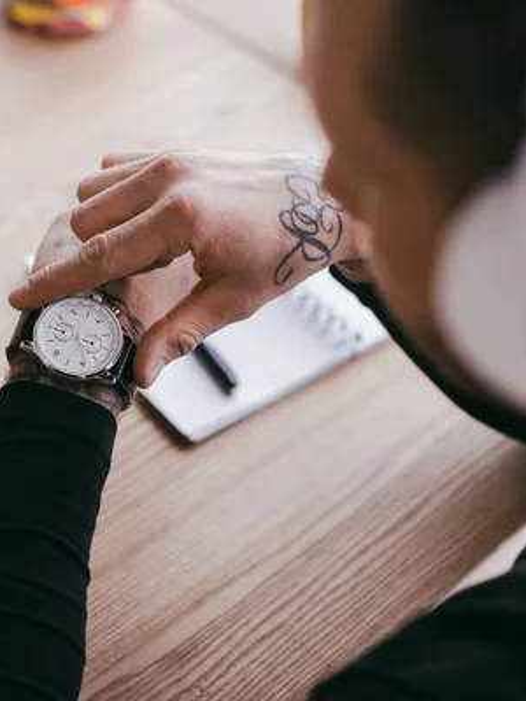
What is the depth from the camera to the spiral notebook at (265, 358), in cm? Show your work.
Edge pixels: (160, 416), (359, 302)
Actual size across the line of sight ~ 18.2 cm
Apparent size = sqrt((359 - 160)**2 + (416 - 302)**2) = 229 px
Focal length ~ 1150 px
Depth = focal length * actual size / apparent size = 1150 * 18.2 / 229 = 91.4 cm
